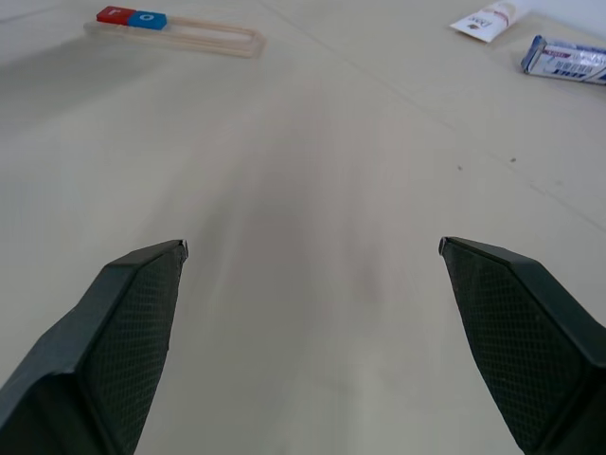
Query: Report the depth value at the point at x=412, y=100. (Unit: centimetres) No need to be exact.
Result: About 34cm.
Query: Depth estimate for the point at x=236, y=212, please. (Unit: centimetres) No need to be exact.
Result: Looks like 22cm.
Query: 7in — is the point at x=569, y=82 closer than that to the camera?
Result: No
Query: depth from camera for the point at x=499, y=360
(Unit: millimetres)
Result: Close to 75mm.
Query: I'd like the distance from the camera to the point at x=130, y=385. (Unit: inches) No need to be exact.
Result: Maybe 3in.
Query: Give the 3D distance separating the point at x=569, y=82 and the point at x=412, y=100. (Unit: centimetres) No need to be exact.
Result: roughly 22cm
